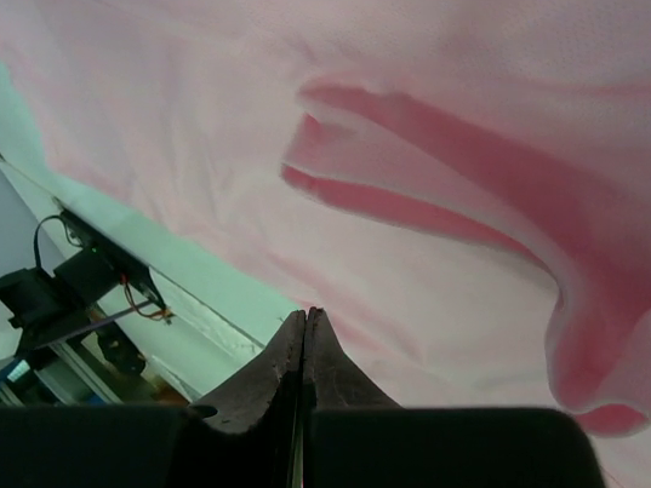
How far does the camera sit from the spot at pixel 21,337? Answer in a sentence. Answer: That's 0.494 meters.
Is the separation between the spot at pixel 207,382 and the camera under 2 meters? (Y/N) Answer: Y.
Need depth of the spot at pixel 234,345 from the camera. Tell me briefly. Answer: Close to 0.492 meters.
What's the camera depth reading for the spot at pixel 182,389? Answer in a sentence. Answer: It's 1.002 meters away.
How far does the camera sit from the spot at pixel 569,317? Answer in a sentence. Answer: The depth is 0.151 meters.
